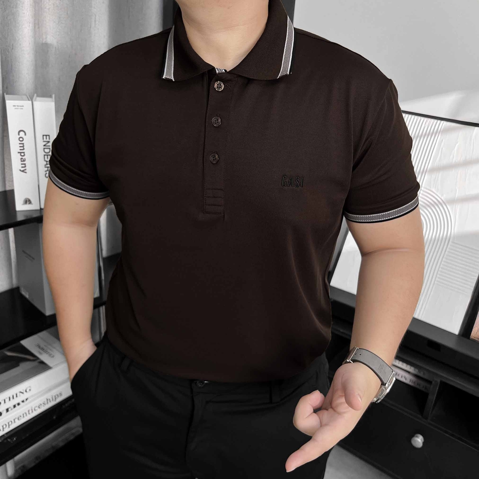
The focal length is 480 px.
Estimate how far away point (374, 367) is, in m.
0.61
